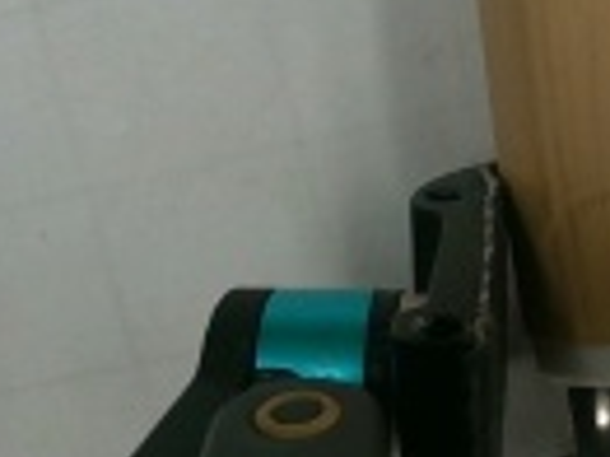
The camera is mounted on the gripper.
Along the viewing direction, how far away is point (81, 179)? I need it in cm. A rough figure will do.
approximately 11 centimeters
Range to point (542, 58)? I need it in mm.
approximately 79 millimeters
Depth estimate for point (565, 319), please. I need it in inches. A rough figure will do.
approximately 3 inches
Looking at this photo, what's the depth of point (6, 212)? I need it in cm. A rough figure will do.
approximately 12 centimeters
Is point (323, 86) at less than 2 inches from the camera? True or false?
false
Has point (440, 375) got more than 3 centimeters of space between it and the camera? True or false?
true
